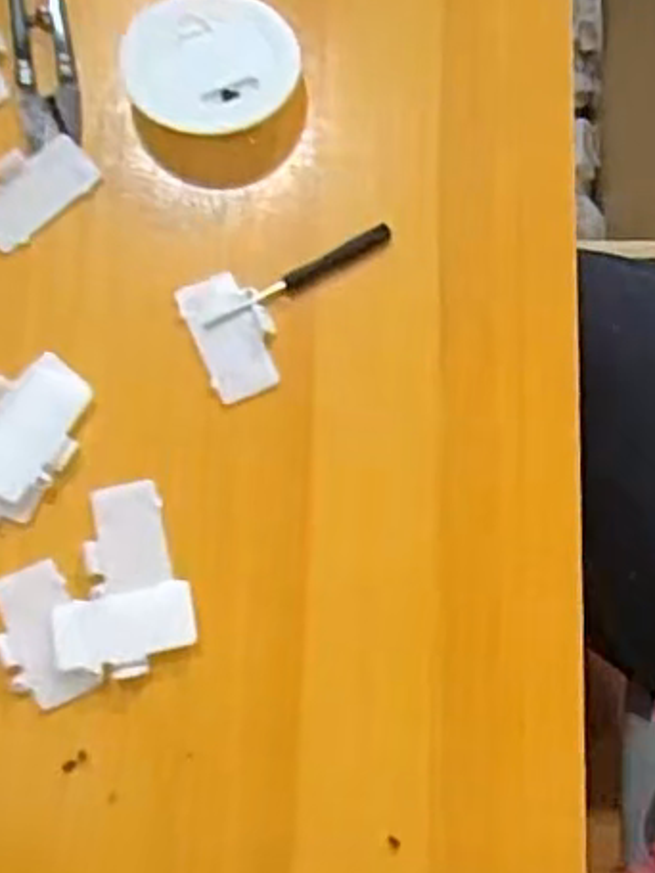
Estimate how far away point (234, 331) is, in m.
0.408
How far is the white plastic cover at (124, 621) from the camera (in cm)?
38.3
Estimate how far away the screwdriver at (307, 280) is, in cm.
42.0
